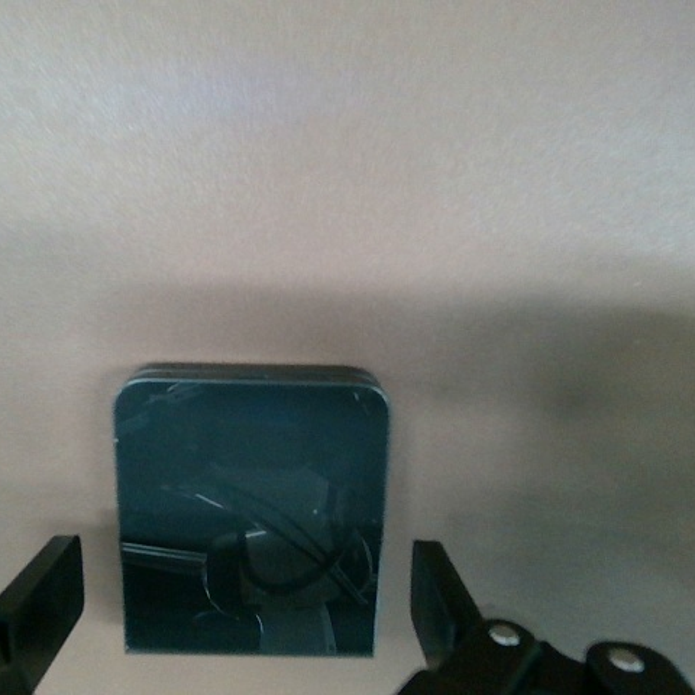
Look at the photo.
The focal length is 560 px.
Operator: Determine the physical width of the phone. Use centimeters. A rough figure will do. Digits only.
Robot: 7
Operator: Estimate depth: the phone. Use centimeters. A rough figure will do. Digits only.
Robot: 15
